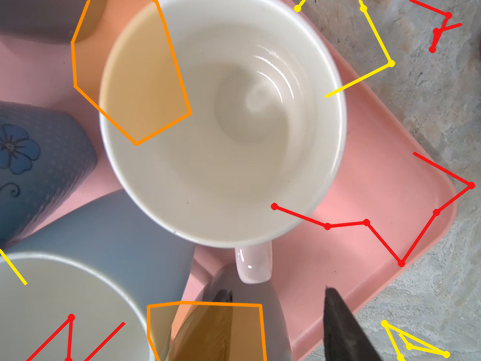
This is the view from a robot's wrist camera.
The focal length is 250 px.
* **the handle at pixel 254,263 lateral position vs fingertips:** Left 1.0 cm
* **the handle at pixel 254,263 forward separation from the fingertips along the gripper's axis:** 2.0 cm
